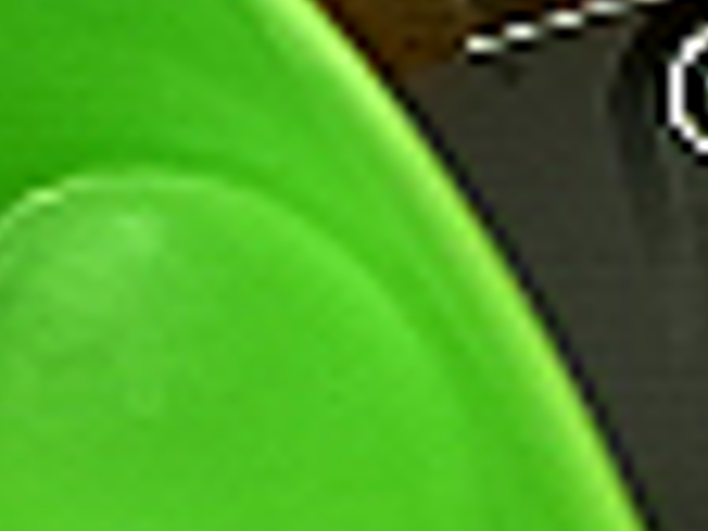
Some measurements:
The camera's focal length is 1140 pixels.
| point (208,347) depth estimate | 16.0 centimetres |
